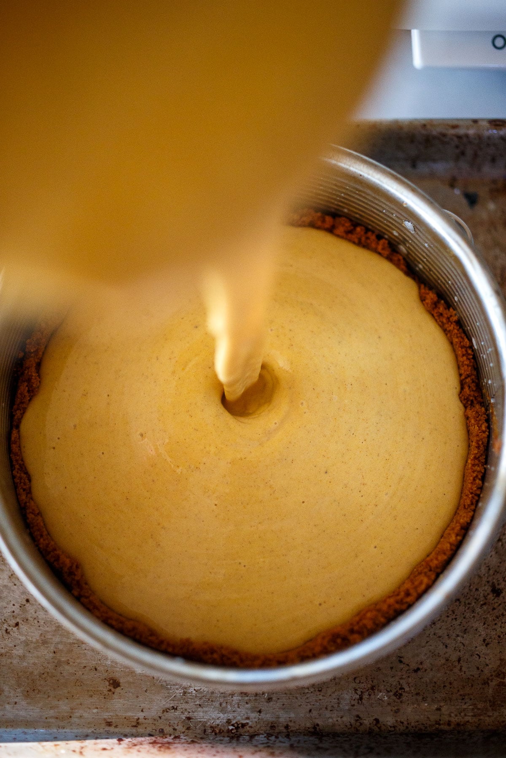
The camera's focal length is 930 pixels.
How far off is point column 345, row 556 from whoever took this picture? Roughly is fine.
428 millimeters
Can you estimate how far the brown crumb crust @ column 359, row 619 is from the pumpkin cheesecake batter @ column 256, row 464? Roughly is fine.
85 millimeters
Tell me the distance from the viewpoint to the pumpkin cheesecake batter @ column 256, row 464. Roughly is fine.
439 millimeters
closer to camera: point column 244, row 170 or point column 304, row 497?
point column 244, row 170
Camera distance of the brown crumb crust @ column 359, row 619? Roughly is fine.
418 millimeters
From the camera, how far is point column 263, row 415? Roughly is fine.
449 millimeters
